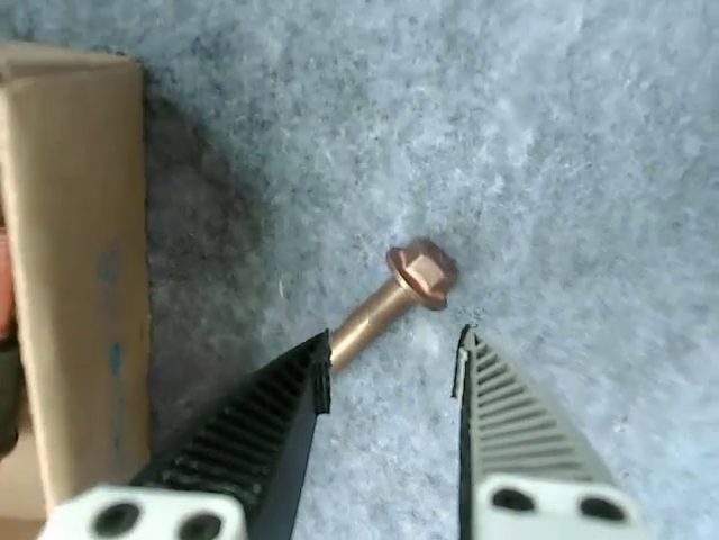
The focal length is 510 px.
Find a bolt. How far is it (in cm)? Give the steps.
Location: (390, 297)
Edge pixels: (340, 325), (451, 257)
Apparent span = √((451 − 340)² + (325 − 257)²) = 130 px
True span ≈ 3.7 cm
Depth = focal length × true span ÷ apparent span = 510 × 3.7 ÷ 130 = 14.5 cm
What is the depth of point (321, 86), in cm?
11.8
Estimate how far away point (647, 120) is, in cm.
12.2
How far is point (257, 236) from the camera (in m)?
0.133
